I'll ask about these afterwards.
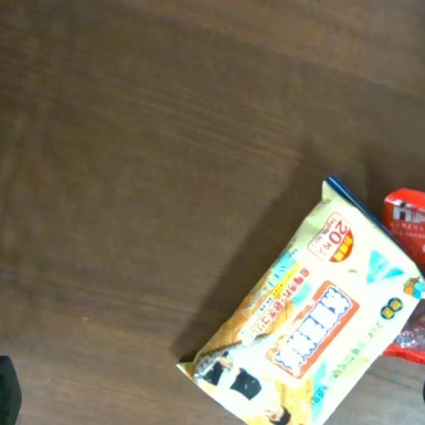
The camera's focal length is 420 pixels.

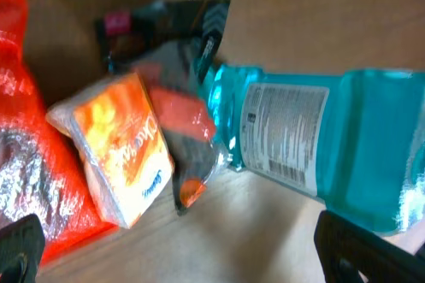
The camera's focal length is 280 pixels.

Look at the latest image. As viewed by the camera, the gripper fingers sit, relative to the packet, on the right.
